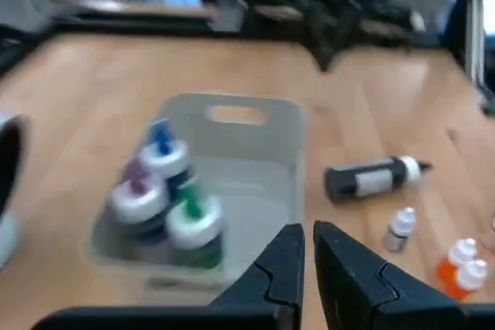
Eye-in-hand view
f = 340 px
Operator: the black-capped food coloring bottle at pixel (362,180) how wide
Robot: 32 millimetres
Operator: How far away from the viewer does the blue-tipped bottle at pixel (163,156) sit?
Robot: 240 millimetres
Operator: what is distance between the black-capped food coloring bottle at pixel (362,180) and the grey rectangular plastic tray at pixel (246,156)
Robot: 129 millimetres
